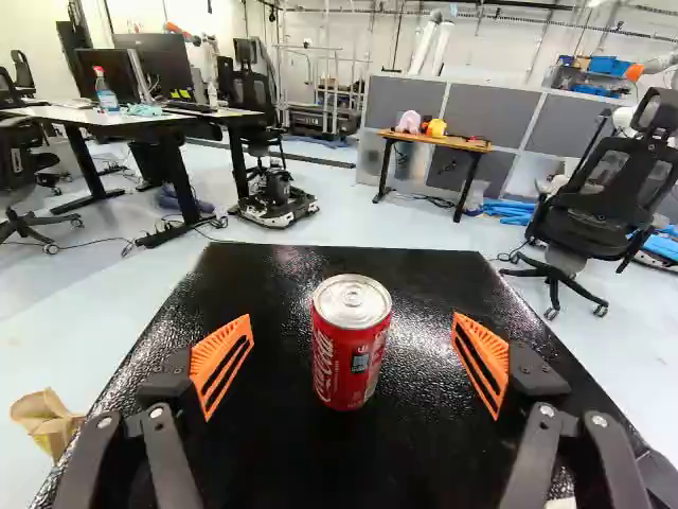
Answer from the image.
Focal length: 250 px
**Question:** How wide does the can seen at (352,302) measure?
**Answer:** About 5.2 cm.

